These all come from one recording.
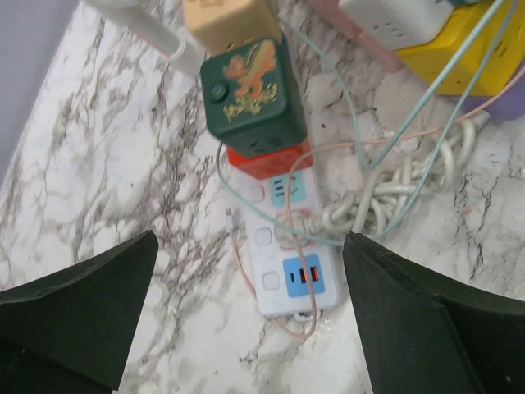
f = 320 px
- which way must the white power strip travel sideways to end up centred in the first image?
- Left
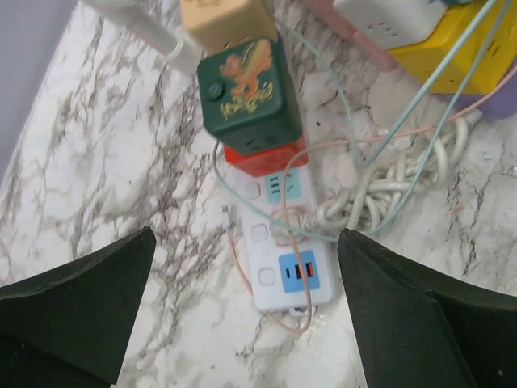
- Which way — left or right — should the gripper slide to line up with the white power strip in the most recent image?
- Right
